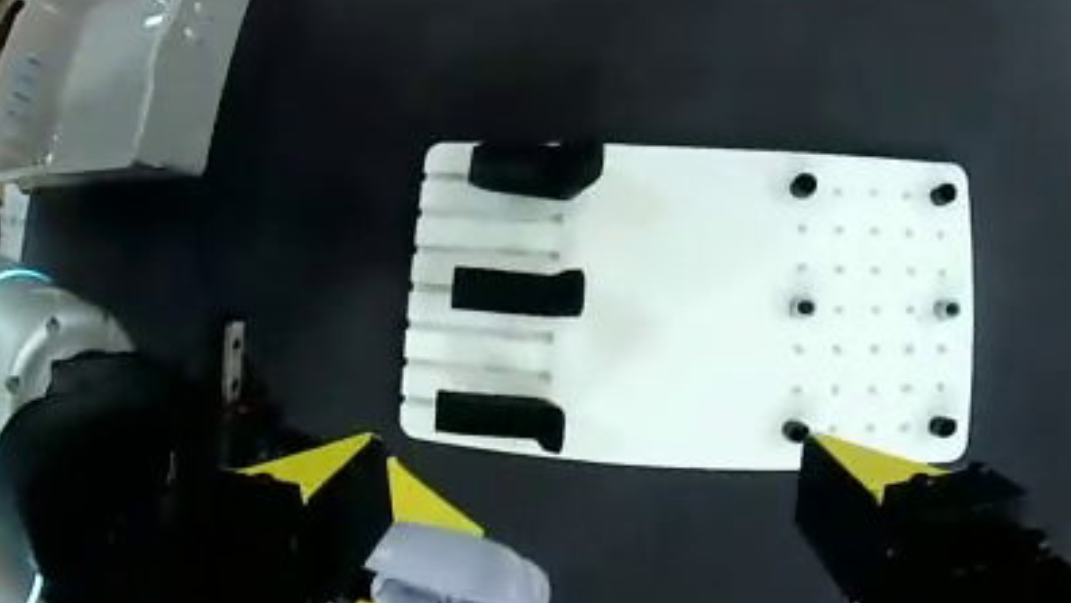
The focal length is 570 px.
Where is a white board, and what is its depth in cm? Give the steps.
Pixel: (685, 363)
Endpoints: (683, 465), (696, 149)
Size in the image = sqrt((696 - 683)^2 + (465 - 149)^2) = 316 px
True size ≈ 15.7 cm
Depth = focal length * true size / size in the image = 570 * 15.7 / 316 = 28.3 cm
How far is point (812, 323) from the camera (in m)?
0.265
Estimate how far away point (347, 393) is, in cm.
28.9
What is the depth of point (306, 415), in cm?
28.9
